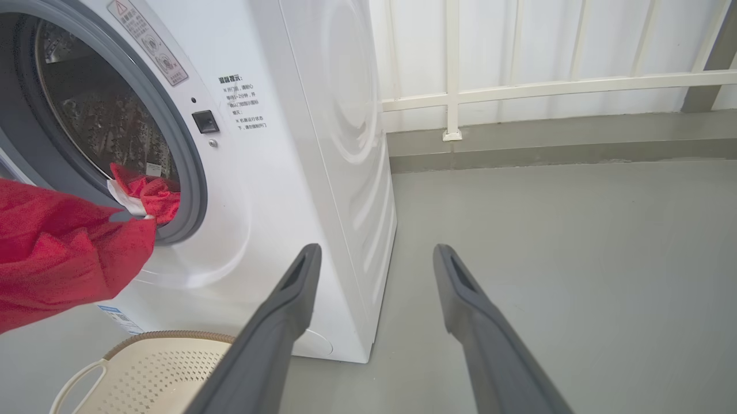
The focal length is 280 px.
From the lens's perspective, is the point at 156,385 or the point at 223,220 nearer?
the point at 223,220

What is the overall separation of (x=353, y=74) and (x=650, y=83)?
974 mm

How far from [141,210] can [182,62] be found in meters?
0.299

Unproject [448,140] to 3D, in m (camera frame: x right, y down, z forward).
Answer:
(0.288, -0.227, 0.992)

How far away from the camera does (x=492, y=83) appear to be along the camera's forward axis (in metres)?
0.918

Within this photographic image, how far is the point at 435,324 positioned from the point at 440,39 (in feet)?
2.666

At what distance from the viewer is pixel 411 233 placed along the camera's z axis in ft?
2.455

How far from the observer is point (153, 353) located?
0.488m

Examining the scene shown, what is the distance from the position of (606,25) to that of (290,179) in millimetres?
1037

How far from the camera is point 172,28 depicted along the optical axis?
0.214 meters

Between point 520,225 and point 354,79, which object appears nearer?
point 354,79

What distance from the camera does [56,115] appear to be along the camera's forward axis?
0.396 m

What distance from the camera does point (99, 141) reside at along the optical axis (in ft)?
1.516

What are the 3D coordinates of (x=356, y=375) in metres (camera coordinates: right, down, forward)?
(-0.017, 0.293, 0.480)

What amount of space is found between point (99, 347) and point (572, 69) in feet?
4.855

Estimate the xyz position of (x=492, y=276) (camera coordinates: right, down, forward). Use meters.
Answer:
(0.265, 0.152, 0.594)

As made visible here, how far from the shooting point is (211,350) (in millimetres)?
468

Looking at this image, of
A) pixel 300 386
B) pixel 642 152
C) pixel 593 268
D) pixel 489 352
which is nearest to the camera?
pixel 489 352

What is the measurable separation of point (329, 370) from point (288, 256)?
0.918ft

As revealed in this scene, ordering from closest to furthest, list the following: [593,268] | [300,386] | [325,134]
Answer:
[325,134] < [300,386] < [593,268]

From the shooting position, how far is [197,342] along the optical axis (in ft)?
1.525

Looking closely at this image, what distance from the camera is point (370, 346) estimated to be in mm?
489
